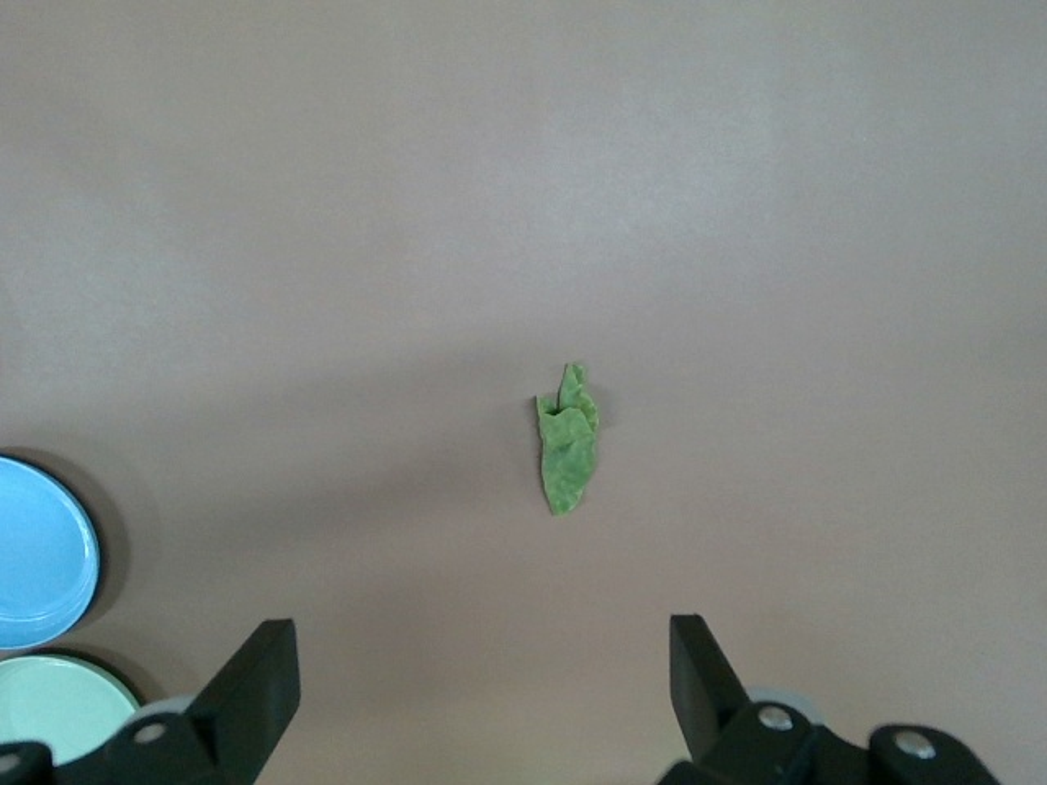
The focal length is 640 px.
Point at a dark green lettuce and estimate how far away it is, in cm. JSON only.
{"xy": [568, 442], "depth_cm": 58.2}
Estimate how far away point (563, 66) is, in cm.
53.4
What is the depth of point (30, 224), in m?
0.560
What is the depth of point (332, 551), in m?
0.620
